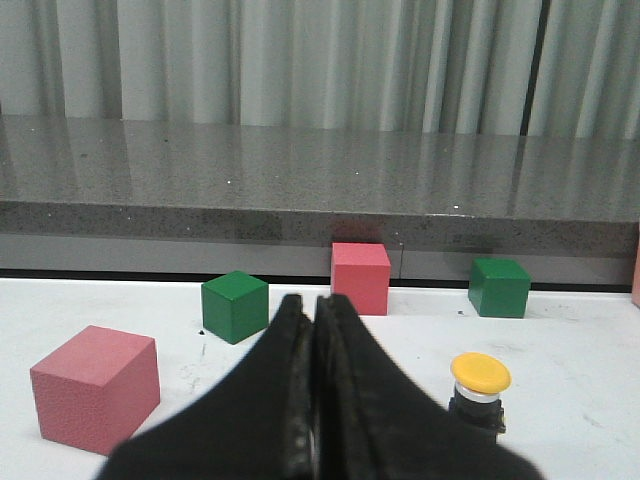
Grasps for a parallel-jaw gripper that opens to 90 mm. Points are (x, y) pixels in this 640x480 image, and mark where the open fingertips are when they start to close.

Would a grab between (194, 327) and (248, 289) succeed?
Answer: Yes

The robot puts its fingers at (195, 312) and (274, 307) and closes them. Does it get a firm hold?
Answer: Yes

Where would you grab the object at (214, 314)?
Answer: [[194, 321], [273, 302]]

